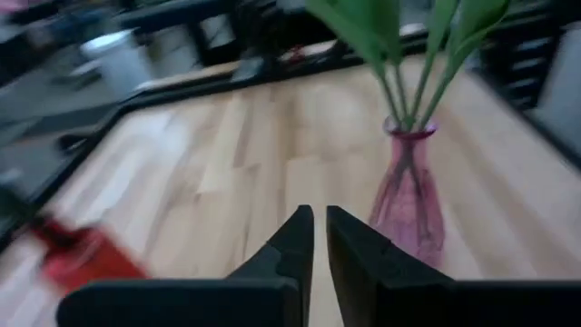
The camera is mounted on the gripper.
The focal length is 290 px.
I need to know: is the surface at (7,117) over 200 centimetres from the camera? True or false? true
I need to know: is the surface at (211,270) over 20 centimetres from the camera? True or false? true
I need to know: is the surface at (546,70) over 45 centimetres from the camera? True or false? true
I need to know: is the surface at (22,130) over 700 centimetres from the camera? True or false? false
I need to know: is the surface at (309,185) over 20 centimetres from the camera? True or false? true
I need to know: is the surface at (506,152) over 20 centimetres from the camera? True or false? true
